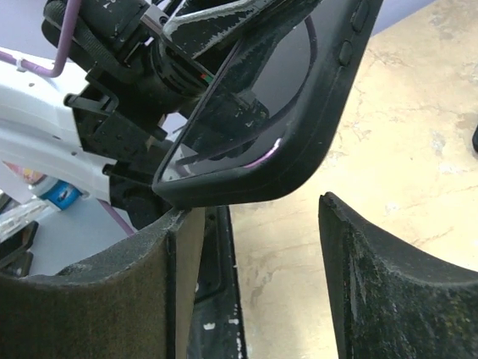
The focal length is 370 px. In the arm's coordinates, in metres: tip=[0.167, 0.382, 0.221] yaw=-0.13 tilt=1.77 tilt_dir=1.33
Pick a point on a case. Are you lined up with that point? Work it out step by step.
Case: at (322, 113)
Going straight down, the gripper lands at: (261, 199)
Gap right in the image ≈ 0.043 m
Gap up in the image ≈ -0.036 m (as if seen from straight overhead; perspective puts the point's pixel above the landing spot)
Image right, in the arm's axes = (cos(yaw), sin(yaw)) = (cos(-0.13), sin(-0.13)) = (0.992, -0.130)
Image up, in the arm's axes = (-sin(yaw), cos(yaw)) = (0.130, 0.992)
Move = gap right · image right + gap up · image up = 0.043 · (0.992, -0.130) + (-0.036) · (0.130, 0.992) = (0.038, -0.041) m
Target = tip + move = (0.167, 0.382) + (0.038, -0.041) = (0.205, 0.341) m
Length of the move = √(0.038² + (-0.041)²) = 0.056 m
Lined up (within 0.02 m)? 0.056 ≥ 0.02, so no
